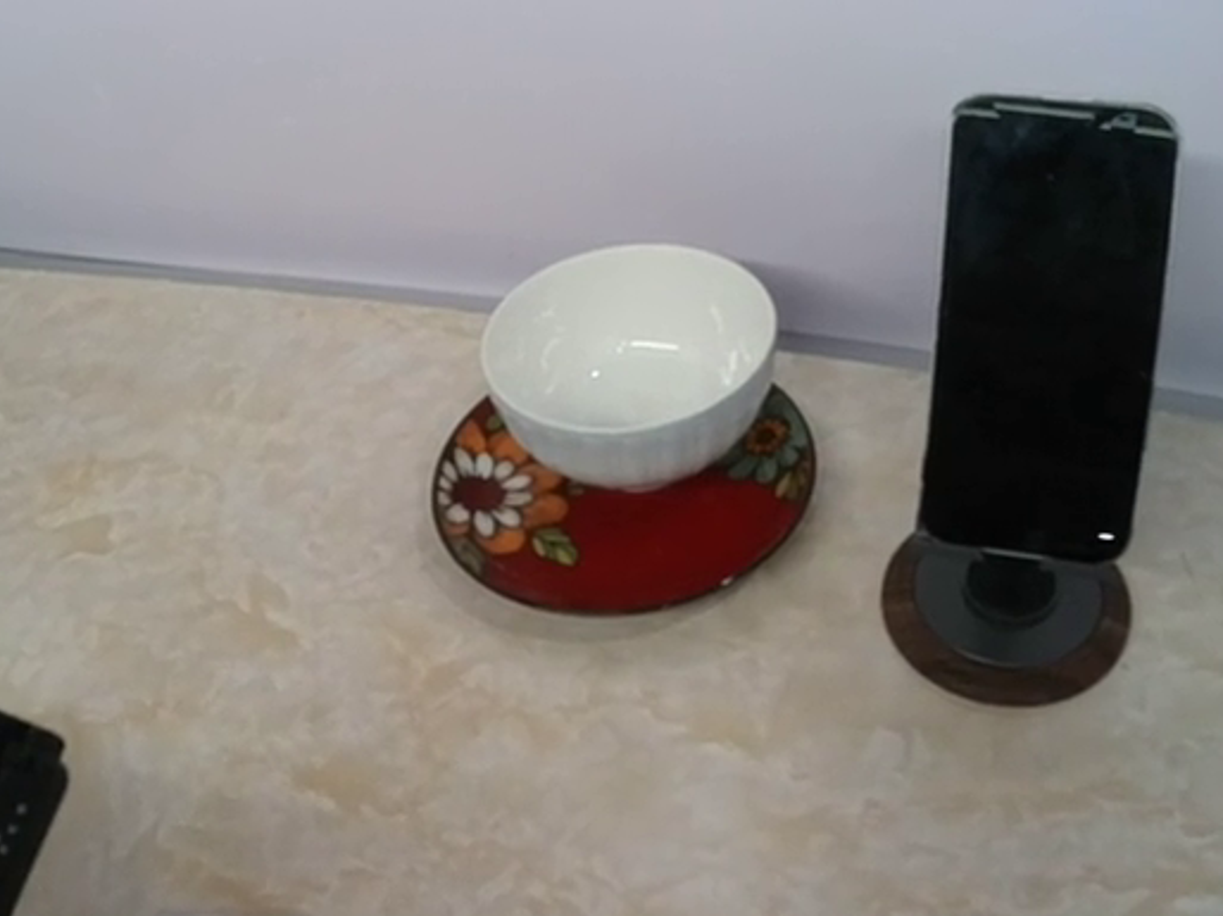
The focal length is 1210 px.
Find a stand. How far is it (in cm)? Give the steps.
Position in the image: (1000, 629)
Edges: (884, 608), (1124, 645)
Size in pixels = √((1124 − 884)² + (645 − 608)²) = 243 px
Physical size ≈ 9.0 cm
Distance = focal length × physical size ÷ size in pixels = 1210 × 9.0 ÷ 243 = 44.8 cm
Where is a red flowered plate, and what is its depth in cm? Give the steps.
Position in the image: (557, 546)
Edges: (433, 511), (809, 496)
Size in pixels = √((809 − 433)² + (511 − 496)²) = 376 px
Physical size ≈ 15.4 cm
Distance = focal length × physical size ÷ size in pixels = 1210 × 15.4 ÷ 376 = 49.6 cm
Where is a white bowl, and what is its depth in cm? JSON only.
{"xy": [624, 358], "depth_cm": 51.4}
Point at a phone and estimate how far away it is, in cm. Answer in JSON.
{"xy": [1060, 208], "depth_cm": 33.8}
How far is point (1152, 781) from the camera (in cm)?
38.4
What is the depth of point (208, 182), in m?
0.677
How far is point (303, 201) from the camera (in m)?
0.660
